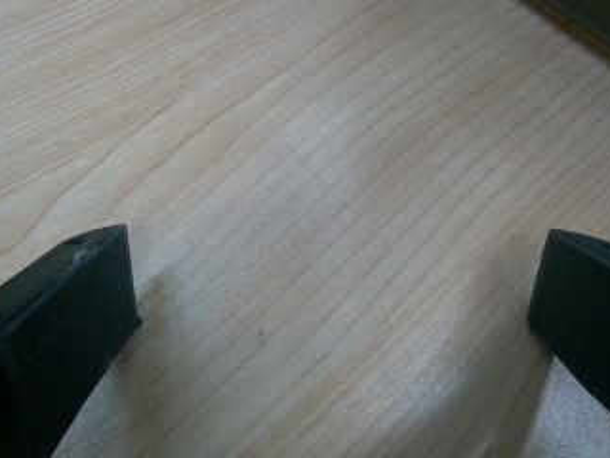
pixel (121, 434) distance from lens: 3.4 inches.
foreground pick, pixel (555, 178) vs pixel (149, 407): Pixel (149, 407).
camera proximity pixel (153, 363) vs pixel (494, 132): Pixel (153, 363).
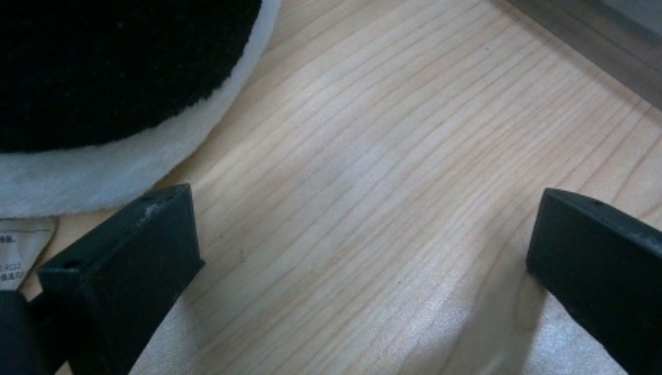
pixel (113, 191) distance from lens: 2.7 inches.
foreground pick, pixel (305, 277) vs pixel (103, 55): Pixel (103, 55).
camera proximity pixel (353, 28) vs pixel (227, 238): Pixel (227, 238).
